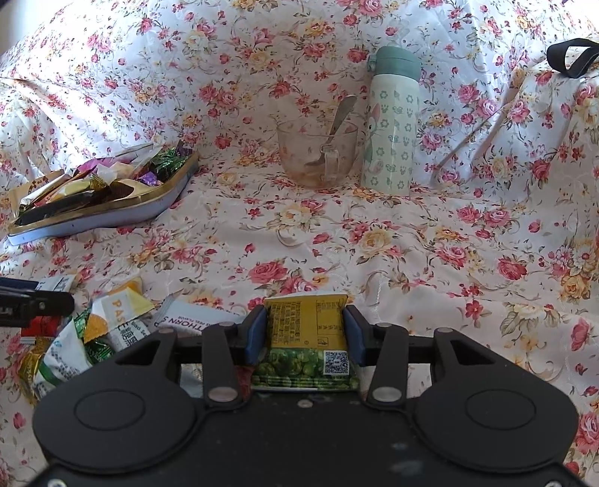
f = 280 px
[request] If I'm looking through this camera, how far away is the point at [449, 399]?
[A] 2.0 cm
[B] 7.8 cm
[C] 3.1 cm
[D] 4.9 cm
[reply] [D] 4.9 cm
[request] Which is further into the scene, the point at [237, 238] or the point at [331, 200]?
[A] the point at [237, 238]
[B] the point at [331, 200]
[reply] [B] the point at [331, 200]
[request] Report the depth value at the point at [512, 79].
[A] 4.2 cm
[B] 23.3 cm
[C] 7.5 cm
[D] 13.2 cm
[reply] [B] 23.3 cm
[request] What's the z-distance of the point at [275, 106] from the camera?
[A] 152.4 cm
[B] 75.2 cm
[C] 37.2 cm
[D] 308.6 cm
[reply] [C] 37.2 cm
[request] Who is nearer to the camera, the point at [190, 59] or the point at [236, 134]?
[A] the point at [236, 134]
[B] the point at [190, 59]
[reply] [B] the point at [190, 59]
